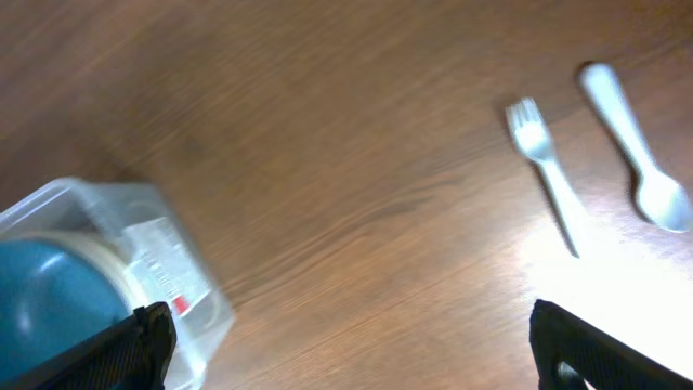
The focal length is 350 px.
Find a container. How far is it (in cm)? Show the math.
Pixel: (109, 210)
Endpoints: (45, 185), (221, 341)
Size in pixels = √((221 − 45)² + (341 − 185)²) = 235 px
Actual size ≈ 17.8 cm
Depth = focal length × actual size / size in pixels = 350 × 17.8 / 235 = 26.5 cm
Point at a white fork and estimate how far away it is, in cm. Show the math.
Pixel: (531, 133)
Endpoints: (515, 103), (586, 251)
Size in pixels = √((586 − 515)² + (251 − 103)²) = 164 px
Actual size ≈ 14.6 cm
Depth = focal length × actual size / size in pixels = 350 × 14.6 / 164 = 31.2 cm
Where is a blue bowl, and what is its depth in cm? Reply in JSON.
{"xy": [61, 302], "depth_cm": 33.8}
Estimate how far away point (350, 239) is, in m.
0.334
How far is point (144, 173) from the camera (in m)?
0.342
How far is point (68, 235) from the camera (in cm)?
27.4
